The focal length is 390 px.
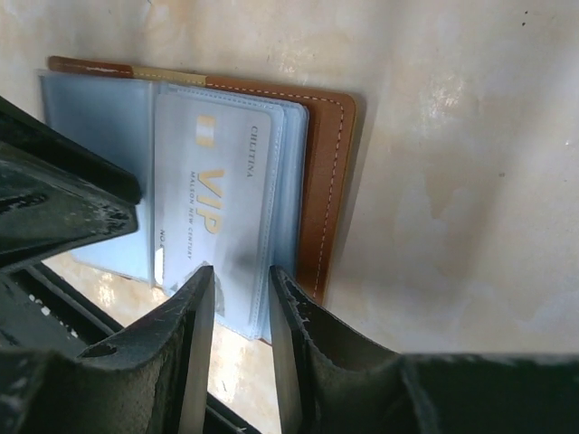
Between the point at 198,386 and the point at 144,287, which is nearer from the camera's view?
the point at 198,386

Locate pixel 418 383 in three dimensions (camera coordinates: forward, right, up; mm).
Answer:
(33, 10, -14)

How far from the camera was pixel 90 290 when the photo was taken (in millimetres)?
232

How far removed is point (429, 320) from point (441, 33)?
8.7cm

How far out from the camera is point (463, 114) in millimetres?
112

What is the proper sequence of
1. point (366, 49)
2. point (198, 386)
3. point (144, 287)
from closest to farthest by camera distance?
point (198, 386) → point (366, 49) → point (144, 287)

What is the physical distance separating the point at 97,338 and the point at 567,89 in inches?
10.47

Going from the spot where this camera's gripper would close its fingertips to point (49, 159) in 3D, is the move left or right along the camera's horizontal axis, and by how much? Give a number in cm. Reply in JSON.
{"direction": "left", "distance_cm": 8.1}

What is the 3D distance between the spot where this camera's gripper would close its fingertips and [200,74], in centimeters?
7.9

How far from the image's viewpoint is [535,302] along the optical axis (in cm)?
11.5

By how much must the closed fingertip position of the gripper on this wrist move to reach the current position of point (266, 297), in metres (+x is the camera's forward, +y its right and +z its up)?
(0.006, 0.009, -0.010)

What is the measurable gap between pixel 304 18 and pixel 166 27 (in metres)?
0.062

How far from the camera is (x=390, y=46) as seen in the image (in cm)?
11.6

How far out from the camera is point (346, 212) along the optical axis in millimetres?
136

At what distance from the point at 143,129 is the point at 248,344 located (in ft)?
0.343

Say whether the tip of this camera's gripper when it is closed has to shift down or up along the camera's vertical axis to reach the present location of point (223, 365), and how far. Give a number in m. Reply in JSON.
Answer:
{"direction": "down", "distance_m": 0.051}

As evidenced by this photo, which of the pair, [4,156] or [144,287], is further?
[144,287]

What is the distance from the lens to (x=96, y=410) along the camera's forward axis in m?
0.040

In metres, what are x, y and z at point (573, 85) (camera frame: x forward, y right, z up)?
(0.099, 0.067, 0.031)

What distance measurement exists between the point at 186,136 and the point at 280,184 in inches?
1.70

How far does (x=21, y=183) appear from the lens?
12.9 cm

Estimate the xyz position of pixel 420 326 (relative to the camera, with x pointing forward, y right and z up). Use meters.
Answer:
(0.133, 0.043, -0.036)

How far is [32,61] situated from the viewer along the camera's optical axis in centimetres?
20.3

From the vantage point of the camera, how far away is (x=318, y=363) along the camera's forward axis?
0.064 m

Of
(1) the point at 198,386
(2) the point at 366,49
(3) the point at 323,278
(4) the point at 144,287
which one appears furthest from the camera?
(4) the point at 144,287

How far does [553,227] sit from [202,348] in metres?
0.098

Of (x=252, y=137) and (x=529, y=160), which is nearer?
(x=529, y=160)
